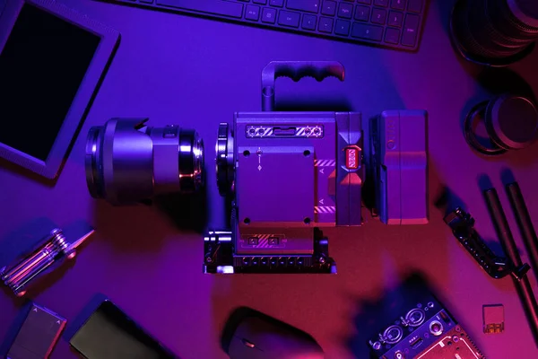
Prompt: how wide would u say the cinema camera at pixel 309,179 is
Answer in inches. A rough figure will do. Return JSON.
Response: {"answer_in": 7}

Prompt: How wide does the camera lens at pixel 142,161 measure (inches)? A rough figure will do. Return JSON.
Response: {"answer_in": 3}

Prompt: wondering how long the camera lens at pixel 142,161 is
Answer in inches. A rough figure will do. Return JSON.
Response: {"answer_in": 4}

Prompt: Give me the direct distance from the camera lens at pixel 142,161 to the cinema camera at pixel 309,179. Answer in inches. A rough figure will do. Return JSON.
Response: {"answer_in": 6}

